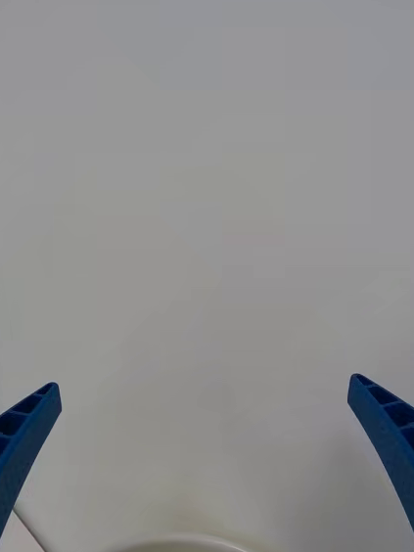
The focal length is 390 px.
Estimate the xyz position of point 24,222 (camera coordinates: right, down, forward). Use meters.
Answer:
(-0.206, -0.060, 0.432)

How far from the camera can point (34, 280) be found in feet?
1.399

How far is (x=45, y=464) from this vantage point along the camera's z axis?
0.434 meters

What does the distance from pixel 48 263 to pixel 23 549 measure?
0.351 meters

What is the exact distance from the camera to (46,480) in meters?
0.438

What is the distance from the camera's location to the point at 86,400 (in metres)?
0.383

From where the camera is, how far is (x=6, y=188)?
0.450m

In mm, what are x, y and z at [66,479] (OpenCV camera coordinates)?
(-154, 222, 412)

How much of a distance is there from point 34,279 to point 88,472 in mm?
213

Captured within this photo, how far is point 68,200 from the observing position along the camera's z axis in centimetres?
39.1

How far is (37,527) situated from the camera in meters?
0.473

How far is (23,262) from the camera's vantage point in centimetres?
43.6

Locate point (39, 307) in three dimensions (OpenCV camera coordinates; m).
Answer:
(-0.185, 0.035, 0.422)

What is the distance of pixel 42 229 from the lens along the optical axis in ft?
1.364
